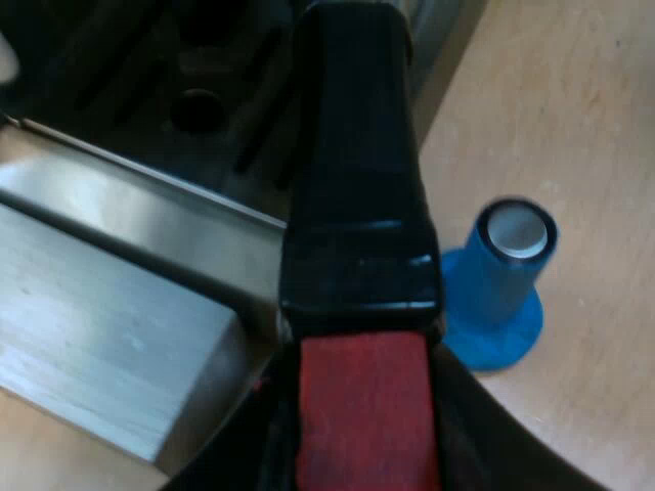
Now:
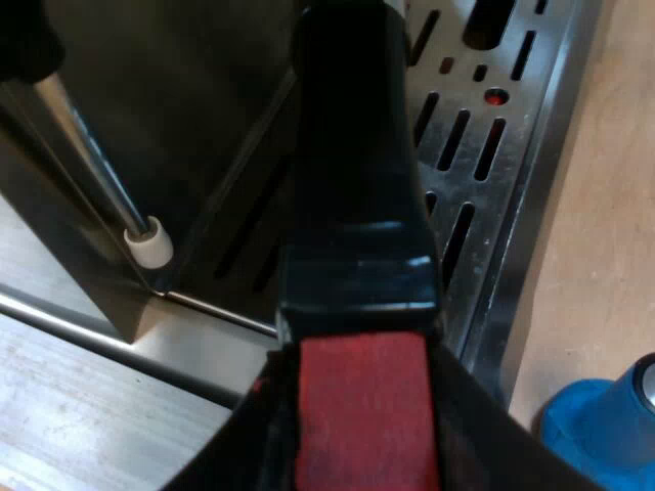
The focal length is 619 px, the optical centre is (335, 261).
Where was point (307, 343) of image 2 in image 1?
moved
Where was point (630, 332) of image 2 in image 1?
hidden
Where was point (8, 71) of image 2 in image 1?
out of view
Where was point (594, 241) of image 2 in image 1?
[496, 121]
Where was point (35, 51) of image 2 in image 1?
out of view
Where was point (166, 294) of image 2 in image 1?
[21, 121]
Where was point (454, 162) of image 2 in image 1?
hidden
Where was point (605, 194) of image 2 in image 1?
[515, 76]
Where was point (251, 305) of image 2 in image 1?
[109, 138]
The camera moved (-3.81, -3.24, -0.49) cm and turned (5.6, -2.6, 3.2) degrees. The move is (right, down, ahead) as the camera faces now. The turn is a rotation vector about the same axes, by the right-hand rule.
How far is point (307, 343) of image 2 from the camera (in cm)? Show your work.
Match in image 1: it moved, so can't triangulate
Depth by eye ~ 9.1 cm
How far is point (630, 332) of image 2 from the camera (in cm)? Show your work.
Match in image 1: hidden, so can't triangulate
Depth by eye ~ 27.3 cm
